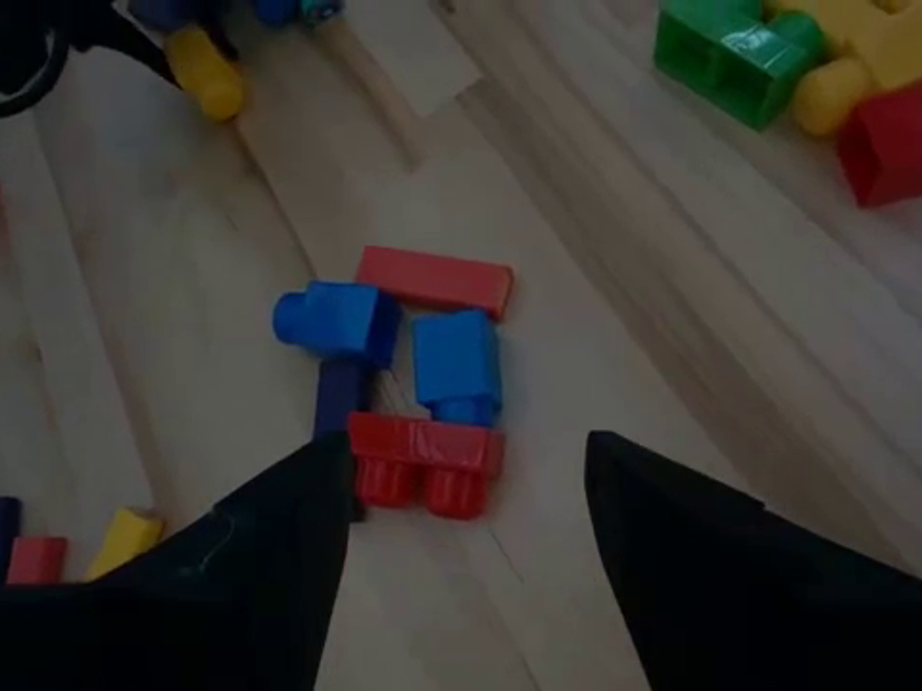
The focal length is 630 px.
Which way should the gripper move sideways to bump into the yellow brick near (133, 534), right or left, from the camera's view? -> left
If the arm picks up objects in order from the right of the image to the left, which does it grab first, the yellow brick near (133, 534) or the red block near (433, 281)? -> the red block
